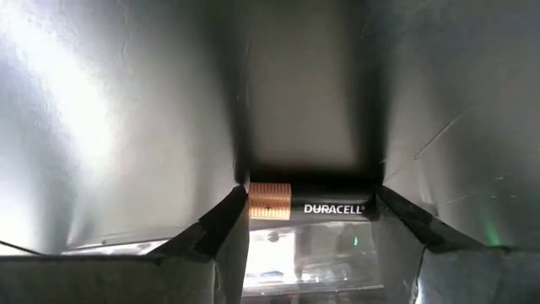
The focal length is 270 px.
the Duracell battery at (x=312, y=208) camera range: 97 millimeters.
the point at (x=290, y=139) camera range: 84 millimeters.
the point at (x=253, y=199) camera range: 95 millimeters.
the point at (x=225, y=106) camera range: 75 millimeters.
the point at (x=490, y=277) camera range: 44 millimeters.
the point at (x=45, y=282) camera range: 35 millimeters.
